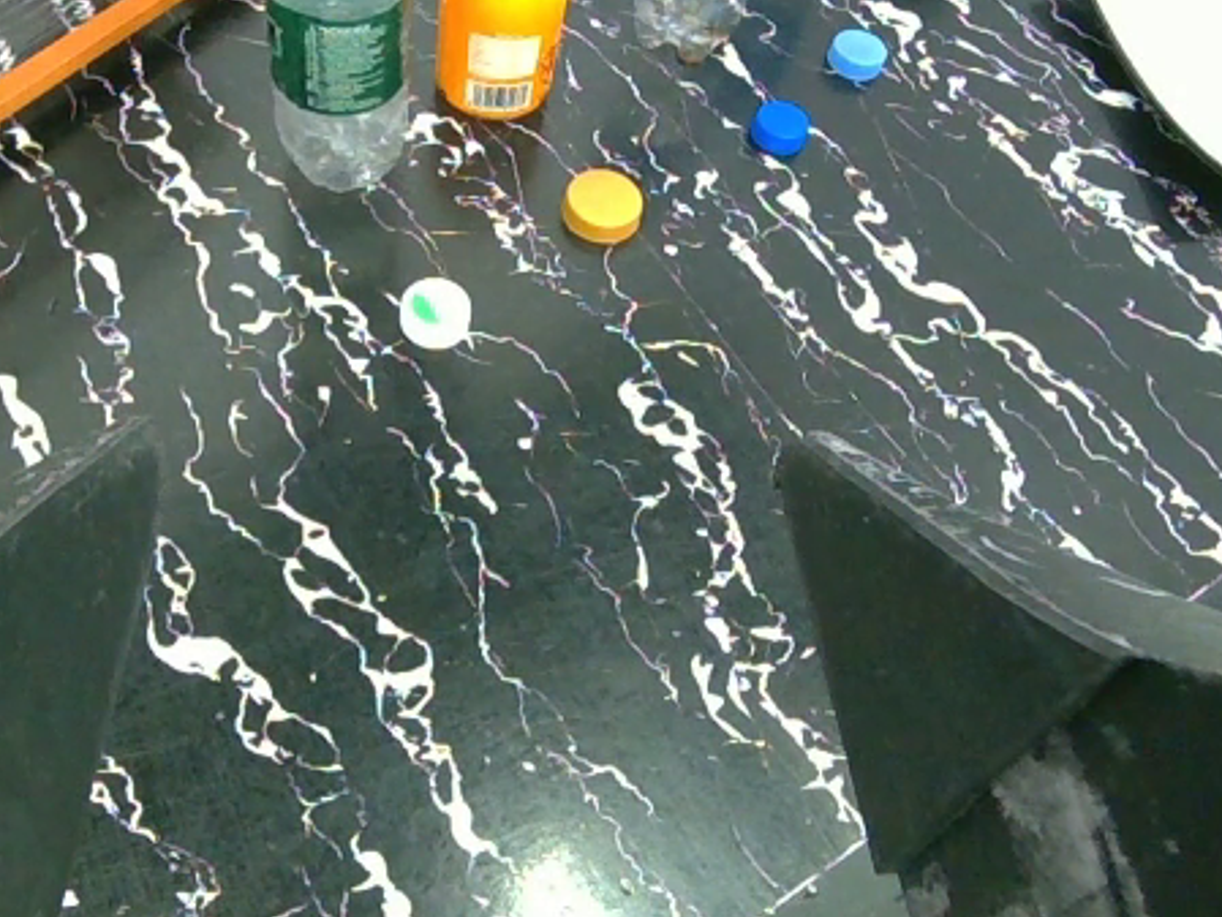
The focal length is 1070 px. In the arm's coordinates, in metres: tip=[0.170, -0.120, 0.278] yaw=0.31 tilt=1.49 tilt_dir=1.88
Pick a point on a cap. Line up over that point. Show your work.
Cap: pixel (602, 208)
Spot straight below the gripper: (411, 819)
Offset right in the picture: about 0.080 m
Offset up in the picture: about 0.281 m
Picture right, in the arm's axes = (cos(yaw), sin(yaw)) = (cos(0.31), sin(0.31)) = (0.952, 0.305)
Picture up, in the arm's axes = (-sin(yaw), cos(yaw)) = (-0.305, 0.952)
Move = offset right * picture right + offset up * picture up = 0.080 * (0.952, 0.305) + 0.281 * (-0.305, 0.952) = (-0.010, 0.292) m
Goal = tip + move = (0.170, -0.120) + (-0.010, 0.292) = (0.160, 0.172) m
Distance to move = sqrt((-0.010)^2 + 0.292^2) = 0.292 m
Lined up before moving (within 0.02 m)? 0.292 >= 0.02, so no
